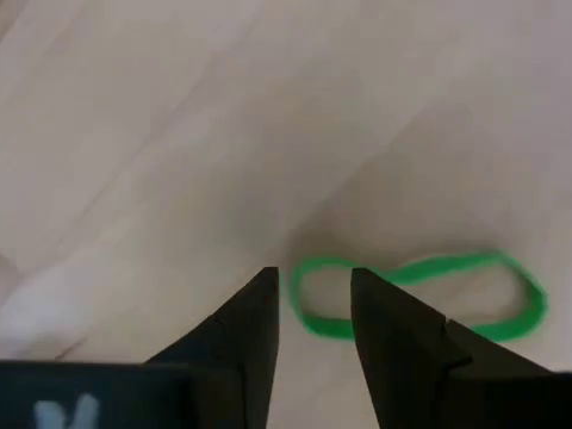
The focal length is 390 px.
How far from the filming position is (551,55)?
0.10 m

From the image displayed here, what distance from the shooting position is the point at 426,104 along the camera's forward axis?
10.4cm

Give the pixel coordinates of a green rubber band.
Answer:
(437, 268)

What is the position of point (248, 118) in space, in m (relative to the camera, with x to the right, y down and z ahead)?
(-0.010, -0.026, 0.105)

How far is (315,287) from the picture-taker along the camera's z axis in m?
0.12

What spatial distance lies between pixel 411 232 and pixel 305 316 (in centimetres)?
4.1

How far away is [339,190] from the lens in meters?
0.11

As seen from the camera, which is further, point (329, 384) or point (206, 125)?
point (329, 384)

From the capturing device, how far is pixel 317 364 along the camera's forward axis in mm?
125

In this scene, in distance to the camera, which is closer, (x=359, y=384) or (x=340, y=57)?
(x=340, y=57)

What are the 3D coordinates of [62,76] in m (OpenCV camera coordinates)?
(-0.061, -0.038, 0.102)

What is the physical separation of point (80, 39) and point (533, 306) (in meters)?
0.15

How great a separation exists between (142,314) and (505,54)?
5.01 inches

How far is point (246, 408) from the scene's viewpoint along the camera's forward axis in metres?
0.06

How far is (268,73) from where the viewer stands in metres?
0.10

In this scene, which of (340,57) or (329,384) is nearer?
(340,57)

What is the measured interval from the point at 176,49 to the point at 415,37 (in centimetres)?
6.2

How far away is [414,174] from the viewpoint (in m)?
0.11
